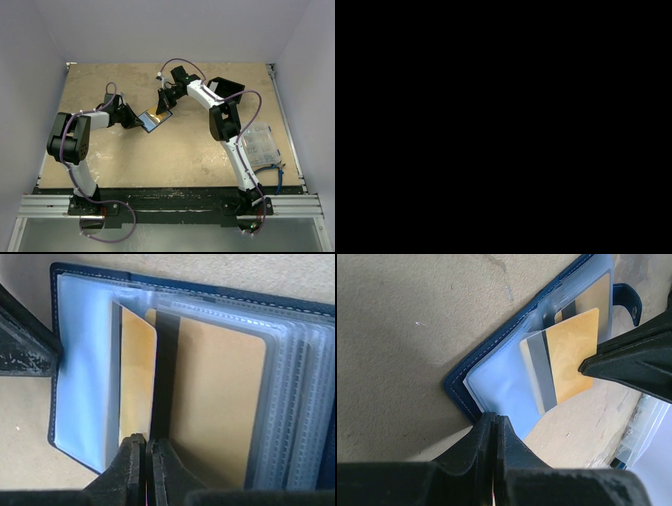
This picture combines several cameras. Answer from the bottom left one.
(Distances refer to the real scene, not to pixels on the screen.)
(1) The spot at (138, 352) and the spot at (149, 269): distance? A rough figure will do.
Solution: 4 cm
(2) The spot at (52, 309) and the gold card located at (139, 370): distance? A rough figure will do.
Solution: 8 cm
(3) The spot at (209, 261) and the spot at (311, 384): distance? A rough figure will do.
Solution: 6 cm
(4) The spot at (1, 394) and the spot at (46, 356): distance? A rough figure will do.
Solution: 10 cm
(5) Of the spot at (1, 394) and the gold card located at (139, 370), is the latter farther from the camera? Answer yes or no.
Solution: no
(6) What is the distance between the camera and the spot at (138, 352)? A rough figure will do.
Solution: 16 cm
